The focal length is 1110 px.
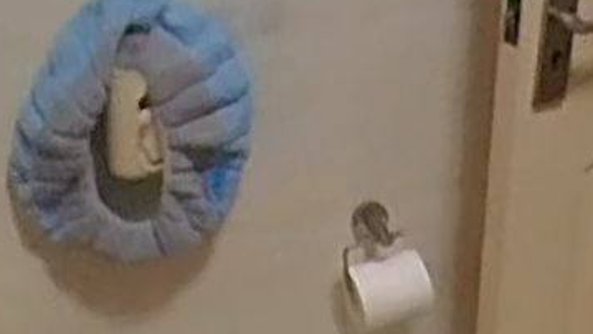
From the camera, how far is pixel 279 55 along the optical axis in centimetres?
158.9

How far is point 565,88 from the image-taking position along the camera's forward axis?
141.5 centimetres

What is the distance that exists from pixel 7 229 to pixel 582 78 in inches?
31.77

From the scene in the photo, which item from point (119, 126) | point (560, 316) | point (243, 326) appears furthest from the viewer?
point (243, 326)

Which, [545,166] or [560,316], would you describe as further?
[560,316]

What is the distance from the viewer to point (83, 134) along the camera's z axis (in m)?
1.46

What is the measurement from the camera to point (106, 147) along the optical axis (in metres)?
1.45

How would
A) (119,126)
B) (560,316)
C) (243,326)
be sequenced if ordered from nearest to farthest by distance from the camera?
(119,126)
(560,316)
(243,326)

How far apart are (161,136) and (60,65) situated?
0.518 ft

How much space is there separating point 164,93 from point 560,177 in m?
0.54

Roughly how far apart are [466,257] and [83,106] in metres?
0.65

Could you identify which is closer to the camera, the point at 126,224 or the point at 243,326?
the point at 126,224

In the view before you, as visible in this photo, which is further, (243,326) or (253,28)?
(243,326)

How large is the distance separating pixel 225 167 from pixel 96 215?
0.19 m

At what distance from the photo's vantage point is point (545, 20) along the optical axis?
134.3 cm

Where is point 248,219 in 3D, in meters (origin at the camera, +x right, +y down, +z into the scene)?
(-0.082, 0.088, 1.885)

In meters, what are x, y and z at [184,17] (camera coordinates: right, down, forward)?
(-0.147, -0.195, 1.440)

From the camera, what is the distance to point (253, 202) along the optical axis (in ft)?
6.10

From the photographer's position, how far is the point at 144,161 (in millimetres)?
1479

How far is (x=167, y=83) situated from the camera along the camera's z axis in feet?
4.66

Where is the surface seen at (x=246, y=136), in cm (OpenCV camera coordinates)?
(-6.8, -4.2, 151.9)

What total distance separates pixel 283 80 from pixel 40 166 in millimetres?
394

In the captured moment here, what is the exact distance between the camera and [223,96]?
146.9cm
